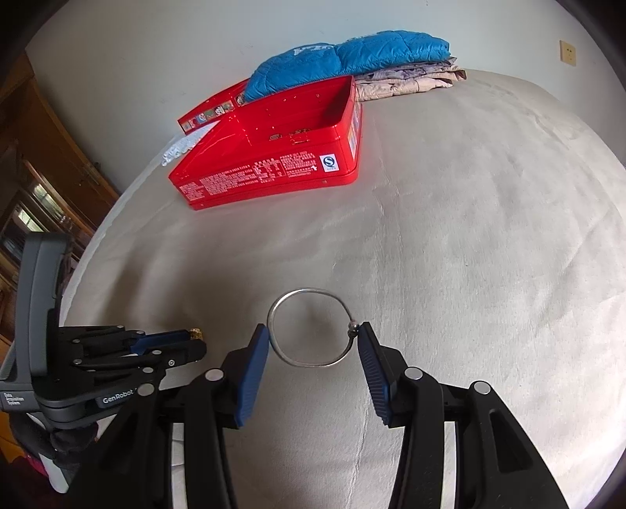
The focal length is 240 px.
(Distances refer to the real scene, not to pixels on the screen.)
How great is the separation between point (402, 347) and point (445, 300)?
44 mm

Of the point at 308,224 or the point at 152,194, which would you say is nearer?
the point at 308,224

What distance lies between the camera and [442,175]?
20.6 cm

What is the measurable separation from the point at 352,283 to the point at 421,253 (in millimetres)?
58

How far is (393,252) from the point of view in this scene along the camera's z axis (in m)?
0.178

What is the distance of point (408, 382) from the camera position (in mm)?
70

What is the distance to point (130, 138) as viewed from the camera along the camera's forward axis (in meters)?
0.883

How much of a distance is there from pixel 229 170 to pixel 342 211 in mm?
140

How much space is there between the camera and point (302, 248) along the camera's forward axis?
20.9 cm

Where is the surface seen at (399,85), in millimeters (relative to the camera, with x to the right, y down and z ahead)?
(161, -334, 331)

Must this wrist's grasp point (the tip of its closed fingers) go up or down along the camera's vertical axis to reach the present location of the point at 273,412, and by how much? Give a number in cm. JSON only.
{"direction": "down", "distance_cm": 6.1}

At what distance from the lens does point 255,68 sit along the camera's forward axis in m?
0.599

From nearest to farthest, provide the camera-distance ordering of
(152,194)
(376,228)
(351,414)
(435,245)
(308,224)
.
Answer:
1. (351,414)
2. (435,245)
3. (376,228)
4. (308,224)
5. (152,194)

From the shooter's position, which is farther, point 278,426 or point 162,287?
point 162,287

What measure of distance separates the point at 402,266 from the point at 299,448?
5.75 inches

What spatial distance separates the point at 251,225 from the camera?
0.251 metres

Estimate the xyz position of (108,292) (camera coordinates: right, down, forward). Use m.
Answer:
(-0.353, 0.045, 0.302)

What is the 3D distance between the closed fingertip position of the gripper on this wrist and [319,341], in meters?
0.033

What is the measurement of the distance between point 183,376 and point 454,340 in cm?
21.4

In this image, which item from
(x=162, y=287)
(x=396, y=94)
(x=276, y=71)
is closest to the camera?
(x=162, y=287)

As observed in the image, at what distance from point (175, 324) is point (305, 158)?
212 mm

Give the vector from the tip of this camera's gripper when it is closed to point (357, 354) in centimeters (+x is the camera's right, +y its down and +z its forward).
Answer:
(2.8, 2.0, 1.6)

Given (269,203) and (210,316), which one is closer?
(210,316)

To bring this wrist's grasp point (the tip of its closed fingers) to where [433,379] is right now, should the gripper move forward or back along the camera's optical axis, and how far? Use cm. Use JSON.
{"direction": "back", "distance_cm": 6.1}

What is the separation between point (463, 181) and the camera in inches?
7.61

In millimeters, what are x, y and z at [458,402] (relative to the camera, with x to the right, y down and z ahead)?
(50, 47, 62)

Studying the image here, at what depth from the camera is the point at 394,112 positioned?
12.31 inches
